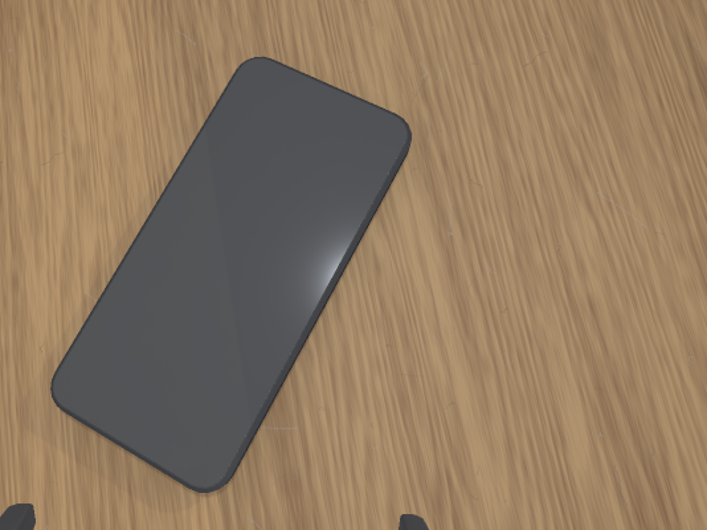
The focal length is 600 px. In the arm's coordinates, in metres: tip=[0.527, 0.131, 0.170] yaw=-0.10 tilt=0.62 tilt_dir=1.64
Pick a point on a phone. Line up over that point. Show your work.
Phone: at (231, 272)
Going straight down, the gripper lands at: (271, 475)
Error right in the image ≈ -0.016 m
Error up in the image ≈ 0.070 m
Image right, in the arm's axes = (cos(yaw), sin(yaw)) = (cos(-0.10), sin(-0.10)) = (0.995, -0.100)
Image up, in the arm's axes = (-sin(yaw), cos(yaw)) = (0.100, 0.995)
Move = error right × image right + error up × image up = -0.016 × (0.995, -0.100) + 0.070 × (0.100, 0.995) = (-0.009, 0.071) m
Target = tip + move = (0.527, 0.131) + (-0.009, 0.071) = (0.518, 0.202) m
Length of the move = √((-0.009)² + 0.071²) = 0.072 m
Lined up to begin with (within 0.02 m)? 0.072 ≥ 0.02, so no
